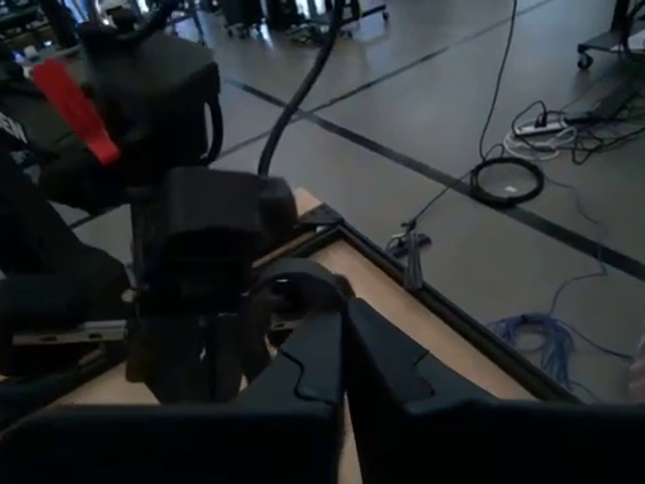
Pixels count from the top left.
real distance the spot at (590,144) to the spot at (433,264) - 3.4 ft
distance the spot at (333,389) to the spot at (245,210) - 0.5 ft
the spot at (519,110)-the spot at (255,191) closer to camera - The spot at (255,191)
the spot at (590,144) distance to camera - 6.7 ft
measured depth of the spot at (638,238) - 5.1 ft
